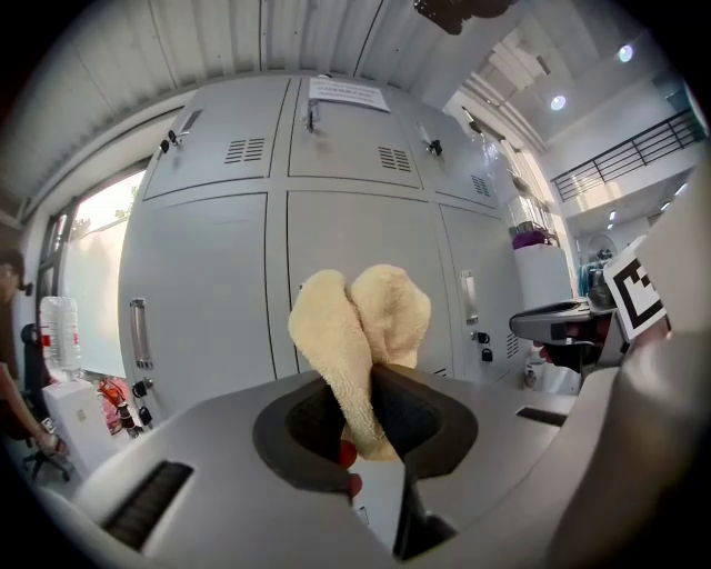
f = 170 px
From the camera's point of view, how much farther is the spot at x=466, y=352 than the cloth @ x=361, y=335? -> The additional distance from the camera to the spot at x=466, y=352, beyond the cloth @ x=361, y=335, is 0.187 meters.
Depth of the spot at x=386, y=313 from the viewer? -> Relative to the camera, the spot at x=386, y=313 sits at a depth of 0.103 meters.
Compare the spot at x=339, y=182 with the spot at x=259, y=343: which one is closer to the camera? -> In the comparison between the spot at x=339, y=182 and the spot at x=259, y=343, the closer to the camera is the spot at x=259, y=343.
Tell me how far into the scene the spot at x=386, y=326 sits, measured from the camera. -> The photo places the spot at x=386, y=326 at a depth of 0.103 meters.
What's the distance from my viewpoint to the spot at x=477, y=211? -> From the viewpoint of this photo, the spot at x=477, y=211 is 0.351 meters away.
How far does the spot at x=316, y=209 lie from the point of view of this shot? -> In camera coordinates, the spot at x=316, y=209 has a depth of 0.236 meters.
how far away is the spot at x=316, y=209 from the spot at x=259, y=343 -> The spot at x=316, y=209 lies at a distance from the spot at x=259, y=343 of about 0.204 meters.
